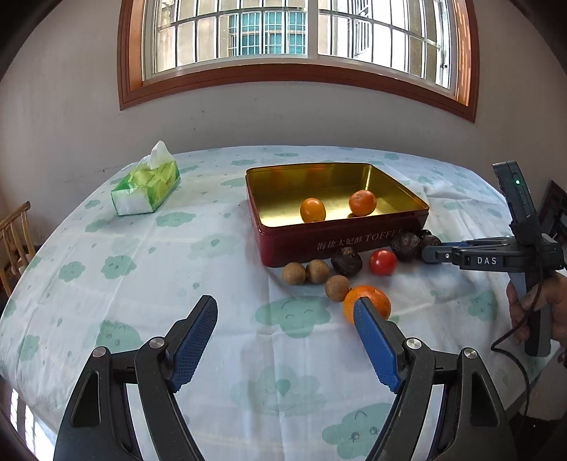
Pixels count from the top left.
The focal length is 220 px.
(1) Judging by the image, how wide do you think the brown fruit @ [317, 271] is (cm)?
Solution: 2.4 centimeters
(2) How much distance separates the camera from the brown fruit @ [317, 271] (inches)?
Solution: 8.2 inches
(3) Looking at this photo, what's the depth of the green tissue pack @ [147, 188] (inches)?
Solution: 12.2 inches
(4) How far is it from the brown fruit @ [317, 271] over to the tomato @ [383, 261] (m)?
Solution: 0.073 meters
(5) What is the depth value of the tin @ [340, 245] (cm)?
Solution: 24.3 centimeters
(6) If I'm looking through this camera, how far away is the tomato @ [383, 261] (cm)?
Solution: 21.5 centimeters
